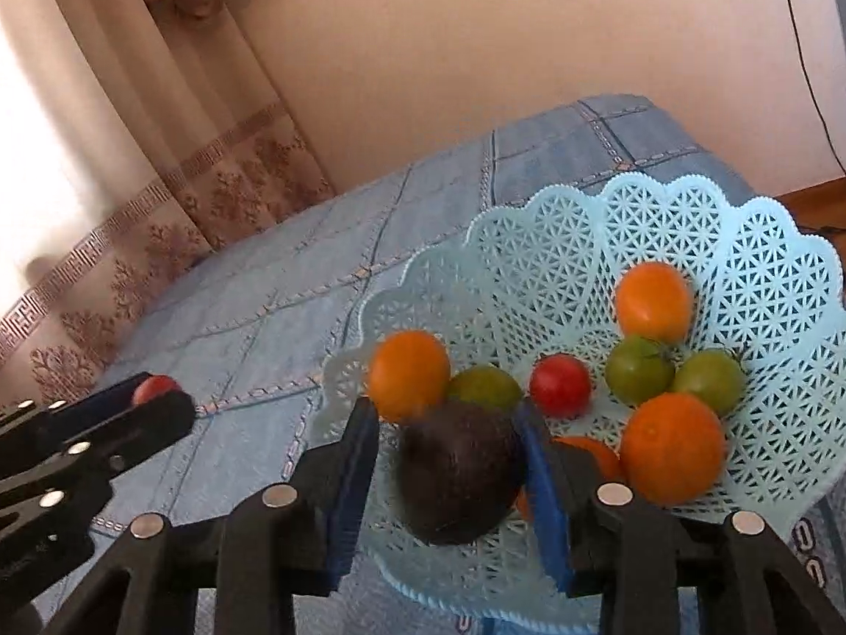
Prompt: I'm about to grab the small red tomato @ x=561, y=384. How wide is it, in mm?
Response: 27 mm

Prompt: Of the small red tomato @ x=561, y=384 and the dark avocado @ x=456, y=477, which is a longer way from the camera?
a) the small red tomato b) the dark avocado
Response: a

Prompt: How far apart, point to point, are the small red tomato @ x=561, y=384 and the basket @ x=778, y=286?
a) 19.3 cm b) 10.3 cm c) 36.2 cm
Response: b

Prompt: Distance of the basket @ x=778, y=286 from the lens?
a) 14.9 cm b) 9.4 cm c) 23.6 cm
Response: a

